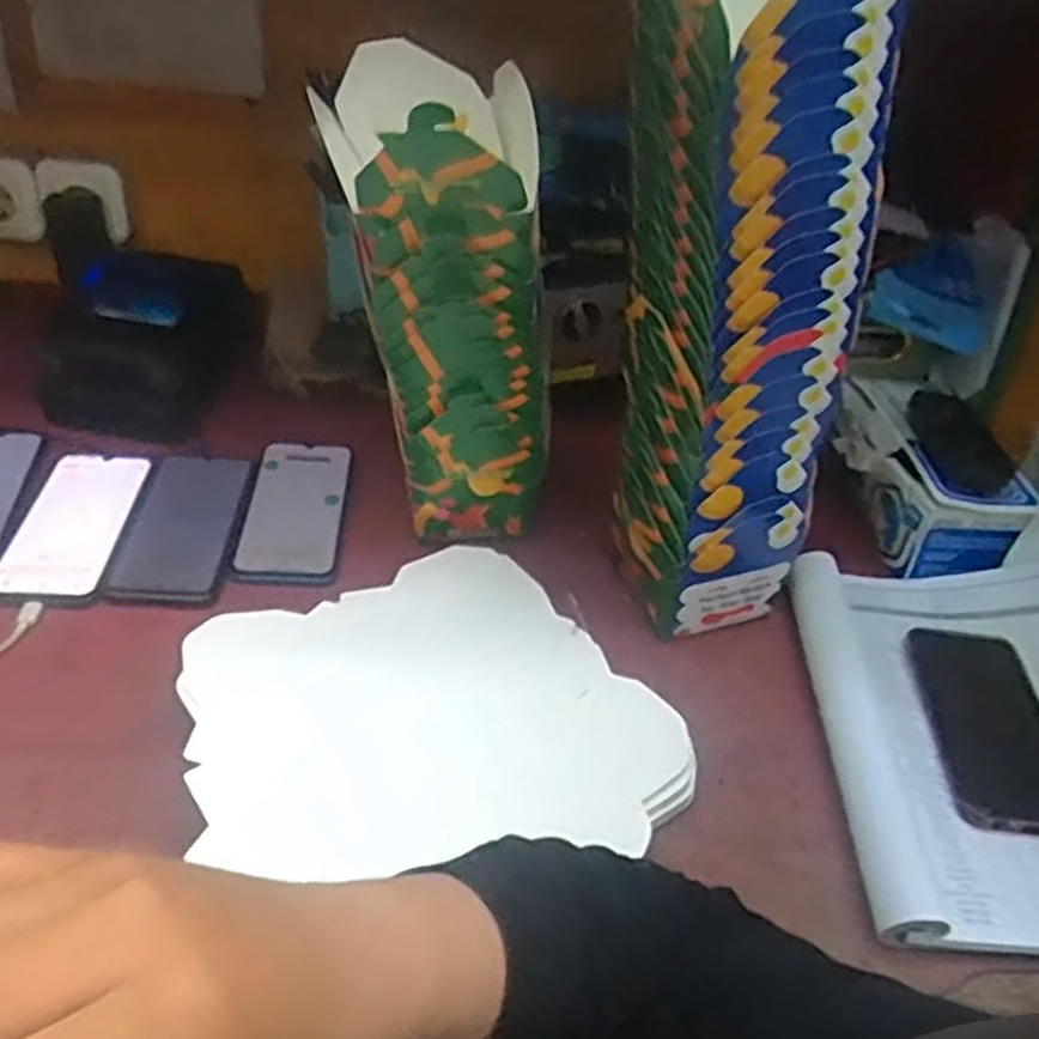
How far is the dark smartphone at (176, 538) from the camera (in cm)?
71.1
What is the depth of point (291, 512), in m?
0.732
